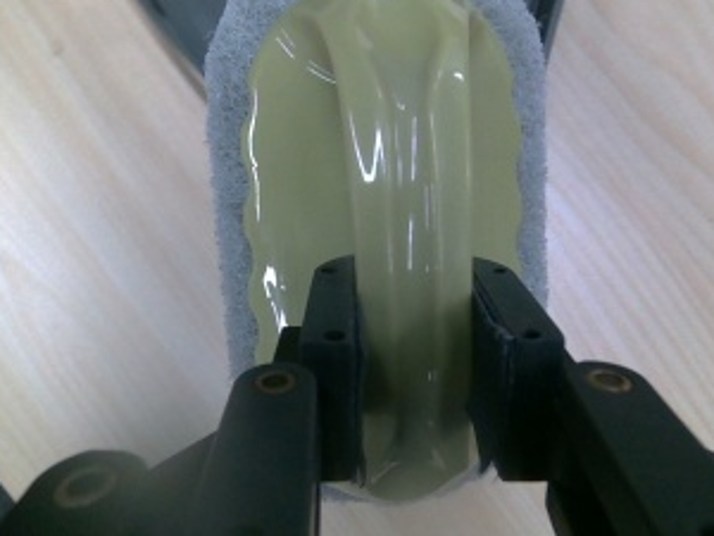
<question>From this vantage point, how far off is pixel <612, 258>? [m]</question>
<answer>0.235 metres</answer>
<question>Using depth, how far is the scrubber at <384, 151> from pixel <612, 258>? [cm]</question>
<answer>18.7 centimetres</answer>
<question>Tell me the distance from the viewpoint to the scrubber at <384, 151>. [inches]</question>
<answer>3.4 inches</answer>
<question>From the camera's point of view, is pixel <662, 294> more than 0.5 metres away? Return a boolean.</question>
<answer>False</answer>
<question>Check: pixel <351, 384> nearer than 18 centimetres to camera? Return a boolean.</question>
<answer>True</answer>
